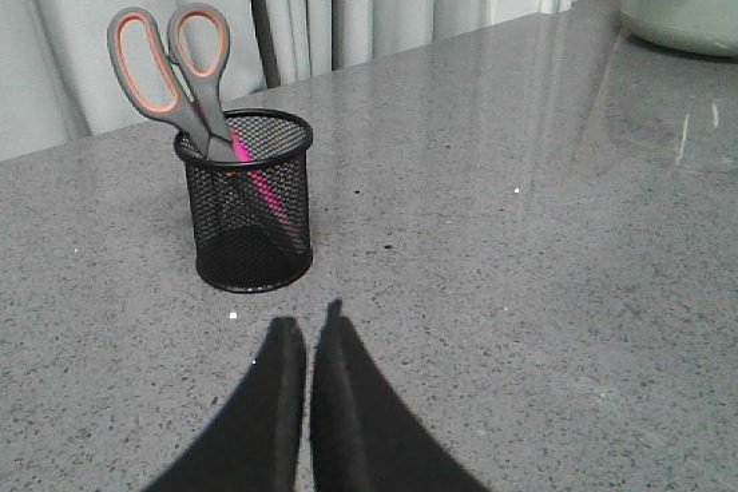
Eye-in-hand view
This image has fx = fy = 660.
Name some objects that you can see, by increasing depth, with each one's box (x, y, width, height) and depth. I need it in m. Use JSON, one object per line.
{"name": "gray scissors", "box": [108, 3, 133, 159], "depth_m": 0.408}
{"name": "black mesh pen holder", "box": [174, 108, 139, 185], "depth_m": 0.408}
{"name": "pink pen", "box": [231, 130, 59, 100], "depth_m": 0.423}

